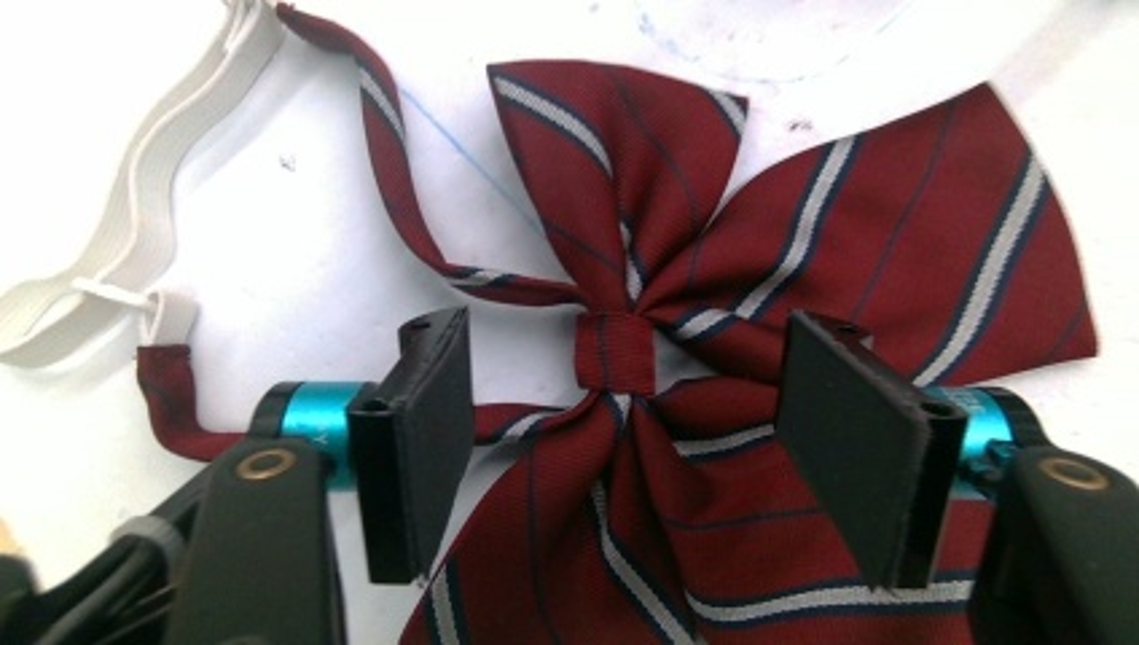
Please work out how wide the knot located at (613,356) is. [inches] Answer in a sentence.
The physical width of the knot located at (613,356) comes out to 0.6 in.
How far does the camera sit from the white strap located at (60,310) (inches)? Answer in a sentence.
The white strap located at (60,310) has a depth from the camera of 5.3 in.
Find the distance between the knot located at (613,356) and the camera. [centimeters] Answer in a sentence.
In camera coordinates, the knot located at (613,356) has a depth of 11.4 cm.
